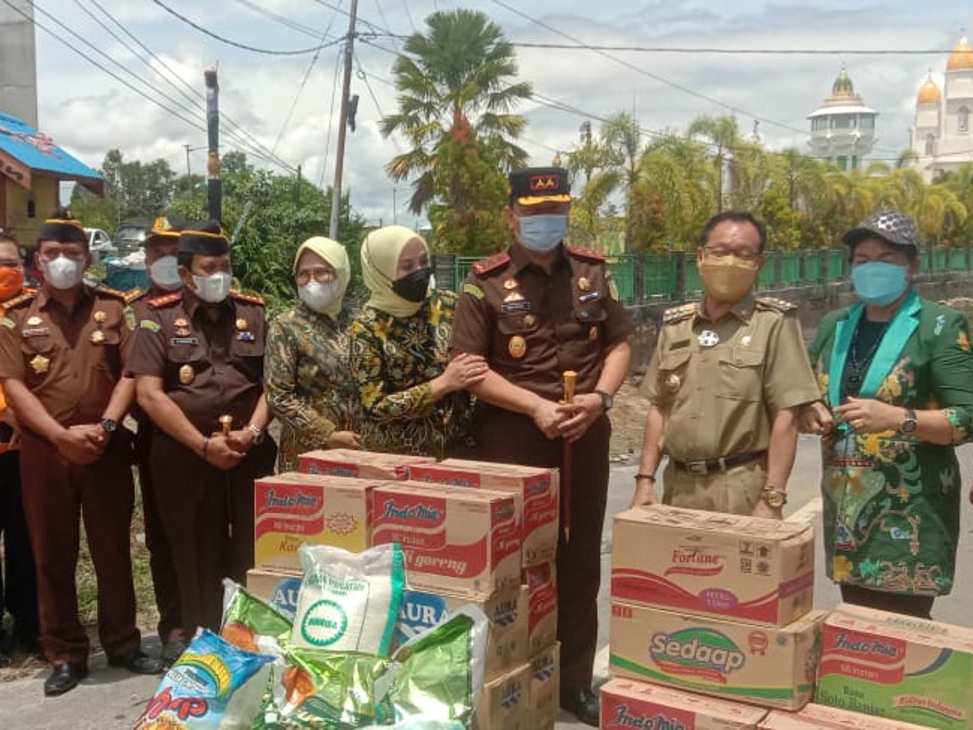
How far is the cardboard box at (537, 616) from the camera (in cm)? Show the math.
Edge pixels: (538, 565), (537, 654)
True span ≈ 28.0 cm
Span in the image = sqrt((538 - 537)^2 + (654 - 565)^2) = 89 px
Focal length ≈ 1090 px
Distance = focal length * true span / span in the image = 1090 * 28.0 / 89 = 342.9 cm
